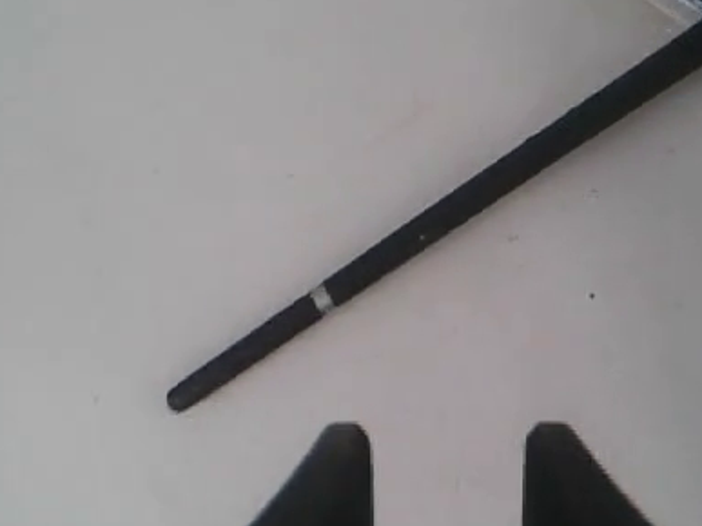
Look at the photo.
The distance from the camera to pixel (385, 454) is 0.290 m.
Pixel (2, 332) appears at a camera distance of 0.293 m.
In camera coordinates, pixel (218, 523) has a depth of 0.287 m.
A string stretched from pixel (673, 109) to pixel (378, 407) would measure 0.144 m.
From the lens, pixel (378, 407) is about 0.291 m away.
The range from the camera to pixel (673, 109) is 0.301 m.
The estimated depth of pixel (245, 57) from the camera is 0.302 m.
